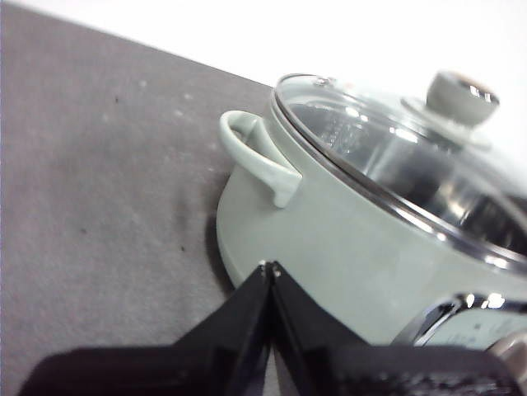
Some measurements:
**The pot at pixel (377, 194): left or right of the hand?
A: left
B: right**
B

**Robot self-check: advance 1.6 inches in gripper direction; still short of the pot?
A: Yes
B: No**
A

